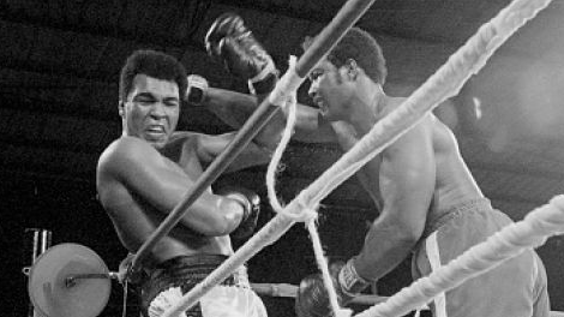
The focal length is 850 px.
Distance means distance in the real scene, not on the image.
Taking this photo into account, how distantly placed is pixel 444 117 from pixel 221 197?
21.1 feet

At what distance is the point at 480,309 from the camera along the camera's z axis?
1.60m

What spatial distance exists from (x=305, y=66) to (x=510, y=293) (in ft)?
2.32

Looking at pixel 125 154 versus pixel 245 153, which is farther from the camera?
pixel 245 153

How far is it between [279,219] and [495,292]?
55 centimetres

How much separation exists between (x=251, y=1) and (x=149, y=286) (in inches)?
176

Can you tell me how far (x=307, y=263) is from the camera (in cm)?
860

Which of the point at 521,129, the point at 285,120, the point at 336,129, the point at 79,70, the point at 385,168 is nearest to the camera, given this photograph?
the point at 385,168

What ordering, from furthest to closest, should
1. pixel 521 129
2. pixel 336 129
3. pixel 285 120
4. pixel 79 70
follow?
pixel 521 129, pixel 79 70, pixel 285 120, pixel 336 129

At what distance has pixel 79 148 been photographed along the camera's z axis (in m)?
7.95

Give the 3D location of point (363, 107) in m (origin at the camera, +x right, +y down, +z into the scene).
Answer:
(0.18, -0.12, 1.94)

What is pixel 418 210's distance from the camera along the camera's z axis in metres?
1.70

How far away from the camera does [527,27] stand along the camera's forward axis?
693cm

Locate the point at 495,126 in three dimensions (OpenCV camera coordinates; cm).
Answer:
(206, -31, 825)

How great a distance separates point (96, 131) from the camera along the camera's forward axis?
7.71 metres

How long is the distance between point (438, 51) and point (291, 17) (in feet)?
4.46

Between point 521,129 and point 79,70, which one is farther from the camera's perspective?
point 521,129

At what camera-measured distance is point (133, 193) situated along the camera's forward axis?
2054 mm

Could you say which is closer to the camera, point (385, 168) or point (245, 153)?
point (385, 168)

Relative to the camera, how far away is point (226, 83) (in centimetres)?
703

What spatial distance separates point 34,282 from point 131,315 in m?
4.86

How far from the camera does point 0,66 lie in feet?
21.8

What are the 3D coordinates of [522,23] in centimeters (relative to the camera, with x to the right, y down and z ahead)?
(25, -14, 88)
